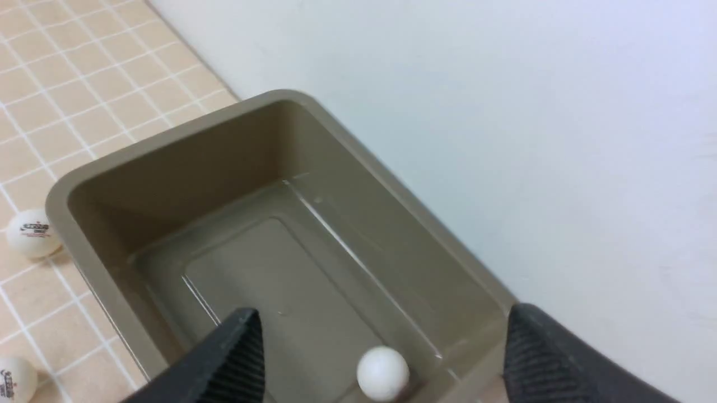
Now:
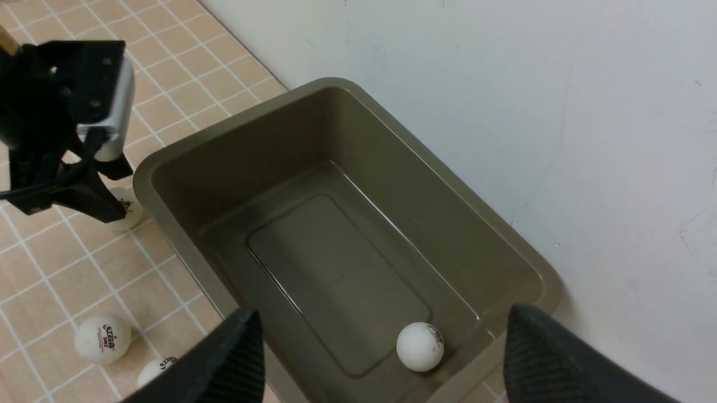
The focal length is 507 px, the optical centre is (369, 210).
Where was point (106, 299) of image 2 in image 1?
[12, 338]
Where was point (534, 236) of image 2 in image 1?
[501, 268]
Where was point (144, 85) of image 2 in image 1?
[81, 95]
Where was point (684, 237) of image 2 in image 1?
[666, 275]
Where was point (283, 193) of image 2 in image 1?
[229, 216]
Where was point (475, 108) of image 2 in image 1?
[437, 126]
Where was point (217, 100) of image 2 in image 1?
[162, 112]
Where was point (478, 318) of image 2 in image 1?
[439, 356]
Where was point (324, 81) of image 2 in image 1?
[278, 93]
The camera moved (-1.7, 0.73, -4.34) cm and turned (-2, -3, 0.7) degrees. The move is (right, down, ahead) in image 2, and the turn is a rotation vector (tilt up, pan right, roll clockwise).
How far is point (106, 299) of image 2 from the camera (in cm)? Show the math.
Match in image 1: (12, 338)
Lens distortion: small
With the camera's turn undone = (12, 338) rotated by (2, 3, -0.7) degrees = (54, 319)
Shift in x = 54 - 106 = -52 px
Pixels from centre = 54 - 369 = -315 px
Depth = (focal length × move right - pixels from centre × move ahead) / shift = (507 × (-1.7) - (-315) × (-4.34)) / (-52) = (-861.9 - 1367.1) / (-52) = -2229 / (-52) = 42.9 cm
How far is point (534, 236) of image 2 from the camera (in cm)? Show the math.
Match in image 1: (501, 268)
Lens distortion: small
With the camera's turn undone = (501, 268) rotated by (2, 3, -0.7) degrees = (530, 249)
Shift in y = 249 - 236 = 13 px
Pixels from centre = 249 - 210 = 39 px
Depth = (focal length × move down - pixels from centre × move ahead) / shift = (507 × 0.73 - 39 × (-4.34)) / 13 = (370.11 - (-169.26)) / 13 = 539.37 / 13 = 41.5 cm
